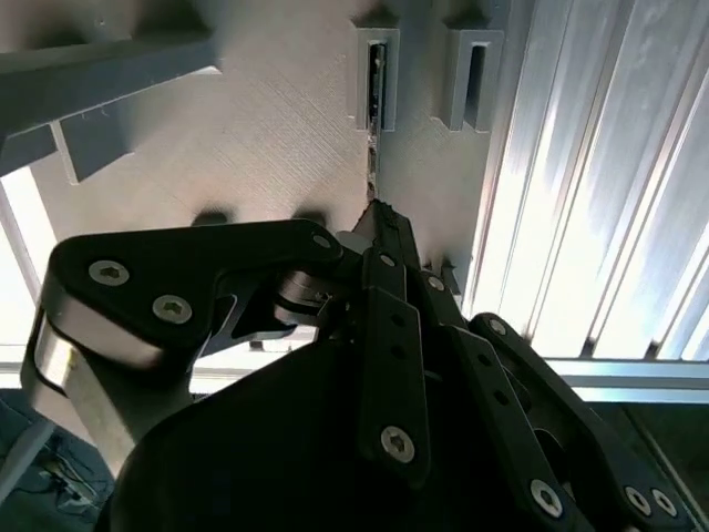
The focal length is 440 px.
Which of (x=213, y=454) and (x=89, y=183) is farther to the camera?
(x=89, y=183)

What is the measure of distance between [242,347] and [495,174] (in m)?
0.17

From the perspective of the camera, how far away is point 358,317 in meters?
0.10

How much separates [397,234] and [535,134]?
0.09m

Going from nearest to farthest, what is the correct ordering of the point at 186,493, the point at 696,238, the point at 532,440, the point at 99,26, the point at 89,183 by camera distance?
the point at 186,493 < the point at 532,440 < the point at 99,26 < the point at 89,183 < the point at 696,238

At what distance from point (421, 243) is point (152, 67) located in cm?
13.9

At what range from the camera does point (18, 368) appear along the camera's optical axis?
0.27m

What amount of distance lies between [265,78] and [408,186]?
7.7cm

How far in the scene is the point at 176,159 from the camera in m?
0.20

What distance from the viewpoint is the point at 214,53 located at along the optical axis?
0.17m

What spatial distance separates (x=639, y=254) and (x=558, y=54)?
0.11 metres

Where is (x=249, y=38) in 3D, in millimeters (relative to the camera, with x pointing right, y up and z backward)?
(-41, 88, -172)

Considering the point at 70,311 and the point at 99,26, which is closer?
the point at 70,311

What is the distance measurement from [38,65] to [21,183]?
0.16 metres

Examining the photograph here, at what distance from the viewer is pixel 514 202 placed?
0.695 feet

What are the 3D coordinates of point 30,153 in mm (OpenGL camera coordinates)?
(-133, 45, -178)

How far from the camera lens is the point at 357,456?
0.06 metres

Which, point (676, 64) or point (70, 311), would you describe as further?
point (676, 64)

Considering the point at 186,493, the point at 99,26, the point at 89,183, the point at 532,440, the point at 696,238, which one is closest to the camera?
the point at 186,493

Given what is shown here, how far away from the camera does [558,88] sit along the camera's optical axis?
0.19m

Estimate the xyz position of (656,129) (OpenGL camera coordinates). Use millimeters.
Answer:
(135, 60, -194)

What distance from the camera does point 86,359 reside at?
0.07 m

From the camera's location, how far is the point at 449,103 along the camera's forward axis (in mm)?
165
